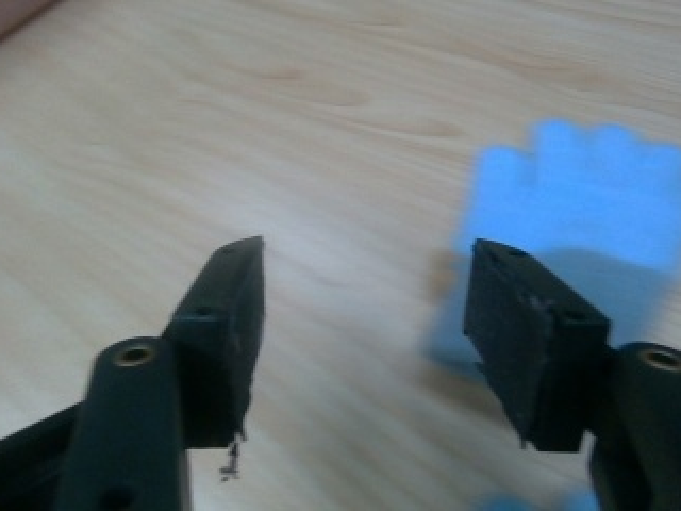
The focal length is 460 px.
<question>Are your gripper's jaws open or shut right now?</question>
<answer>Open</answer>
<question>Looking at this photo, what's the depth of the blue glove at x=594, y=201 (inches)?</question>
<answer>~7.0 inches</answer>
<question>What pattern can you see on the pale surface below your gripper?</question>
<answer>It has a light wood-grain pattern with thin streaks.</answer>
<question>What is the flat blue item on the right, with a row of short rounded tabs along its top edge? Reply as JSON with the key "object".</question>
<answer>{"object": "glove"}</answer>
